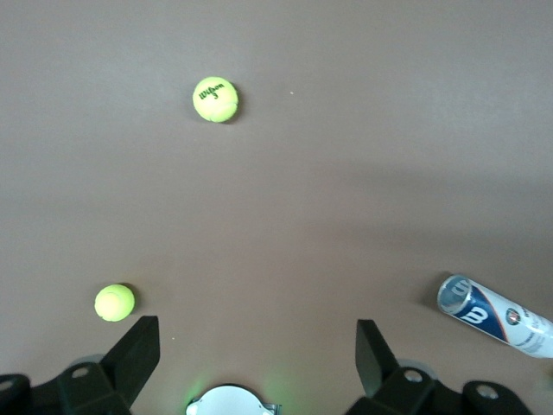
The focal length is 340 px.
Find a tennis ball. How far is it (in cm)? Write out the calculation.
Pixel: (216, 97)
Edge pixels: (193, 99), (238, 99)
Apparent size = 238 − 193 = 45 px
Actual size ≈ 6.9 cm
Distance = focal length × actual size / apparent size = 340 × 6.9 / 45 = 52.1 cm
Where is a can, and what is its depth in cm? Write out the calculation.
Pixel: (463, 298)
Edge pixels: (490, 334), (507, 299)
Apparent size = √((507 − 490)² + (334 − 299)²) = 39 px
Actual size ≈ 6.9 cm
Distance = focal length × actual size / apparent size = 340 × 6.9 / 39 = 60.2 cm
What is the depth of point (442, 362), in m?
0.68
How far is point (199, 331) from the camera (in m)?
0.68
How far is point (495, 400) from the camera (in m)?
0.09
